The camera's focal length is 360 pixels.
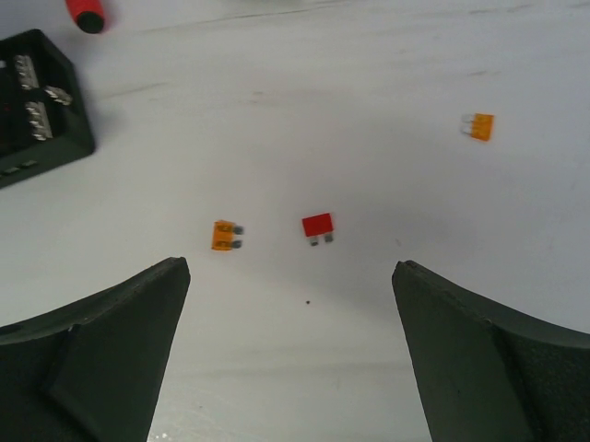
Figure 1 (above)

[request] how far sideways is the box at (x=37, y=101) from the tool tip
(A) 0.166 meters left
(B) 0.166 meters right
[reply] (A)
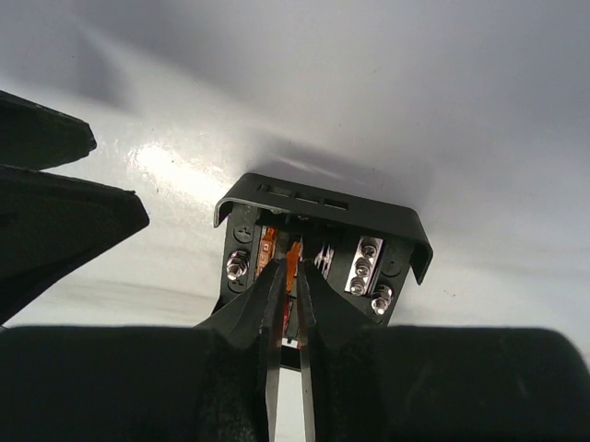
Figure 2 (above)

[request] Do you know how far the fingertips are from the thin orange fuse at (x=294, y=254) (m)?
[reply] 0.007 meters
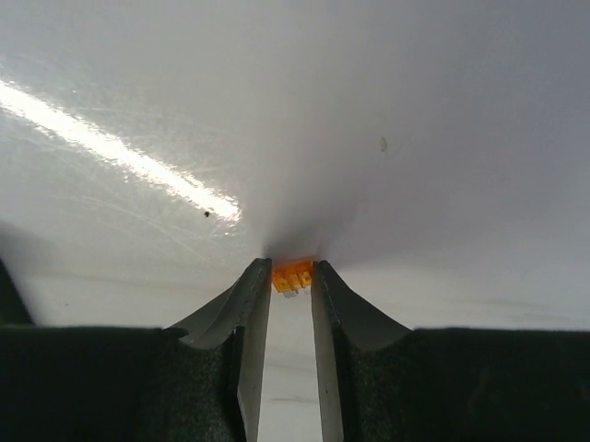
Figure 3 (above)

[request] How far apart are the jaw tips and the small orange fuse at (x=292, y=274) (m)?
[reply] 0.005 meters
